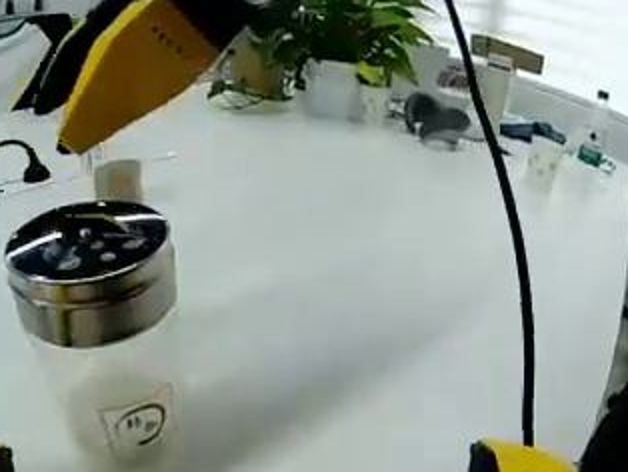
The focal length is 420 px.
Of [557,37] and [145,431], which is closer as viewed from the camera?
[145,431]

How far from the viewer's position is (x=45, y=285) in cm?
9.1

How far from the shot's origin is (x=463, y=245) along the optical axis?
0.427m

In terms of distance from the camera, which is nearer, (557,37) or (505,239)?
(505,239)

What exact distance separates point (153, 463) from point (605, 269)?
1.729 feet

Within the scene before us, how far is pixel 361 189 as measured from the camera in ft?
1.744

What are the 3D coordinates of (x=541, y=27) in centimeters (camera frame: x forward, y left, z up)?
(177.5, -122.3, 108.8)

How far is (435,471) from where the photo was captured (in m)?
0.186

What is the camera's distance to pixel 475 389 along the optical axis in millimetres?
243

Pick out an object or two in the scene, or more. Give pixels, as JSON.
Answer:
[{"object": "black cable", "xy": [519, 251]}]

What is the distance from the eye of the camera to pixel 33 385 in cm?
18.9

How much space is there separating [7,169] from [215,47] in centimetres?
53.3

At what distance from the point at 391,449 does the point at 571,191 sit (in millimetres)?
741

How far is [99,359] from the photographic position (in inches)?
4.17

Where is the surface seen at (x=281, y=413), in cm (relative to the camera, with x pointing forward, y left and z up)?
(20.9, 1.6, -9.4)

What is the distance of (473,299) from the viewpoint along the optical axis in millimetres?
337

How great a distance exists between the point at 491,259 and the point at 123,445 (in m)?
0.382
